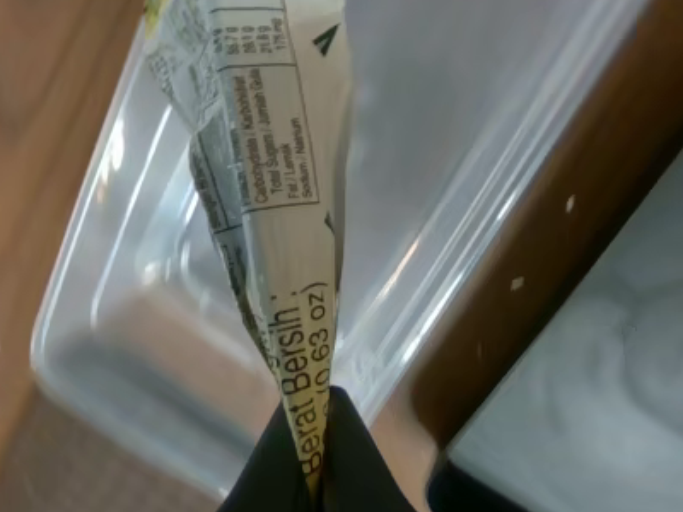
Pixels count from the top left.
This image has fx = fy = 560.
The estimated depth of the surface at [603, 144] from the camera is 10.2 in.
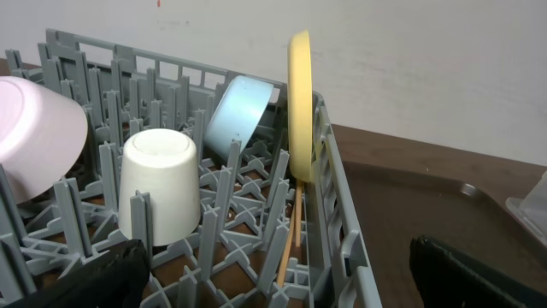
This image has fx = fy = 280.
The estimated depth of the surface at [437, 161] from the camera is 22.8 in.
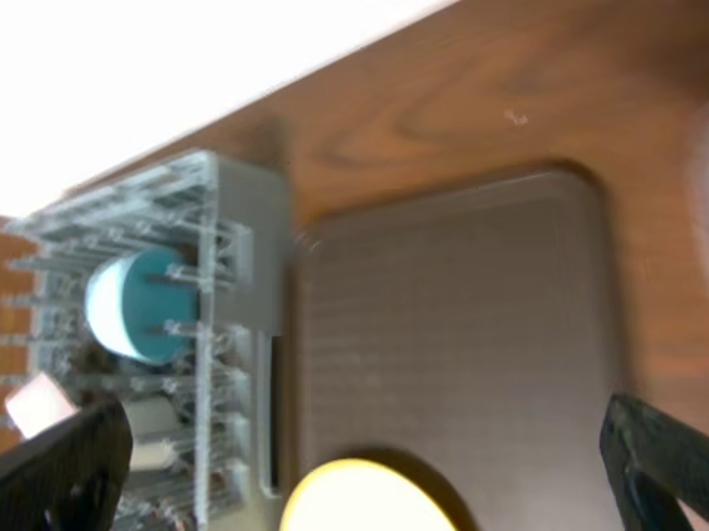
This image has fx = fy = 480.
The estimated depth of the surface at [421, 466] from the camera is 15.3 in.
